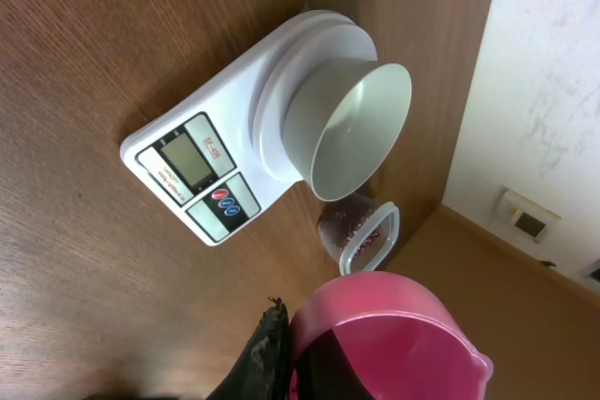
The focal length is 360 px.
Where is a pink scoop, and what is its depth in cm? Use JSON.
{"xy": [416, 360], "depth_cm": 9.0}
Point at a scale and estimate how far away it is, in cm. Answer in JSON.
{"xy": [206, 156], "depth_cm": 27.0}
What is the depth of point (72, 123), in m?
0.208
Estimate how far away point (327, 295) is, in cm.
8.6
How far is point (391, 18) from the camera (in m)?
0.374
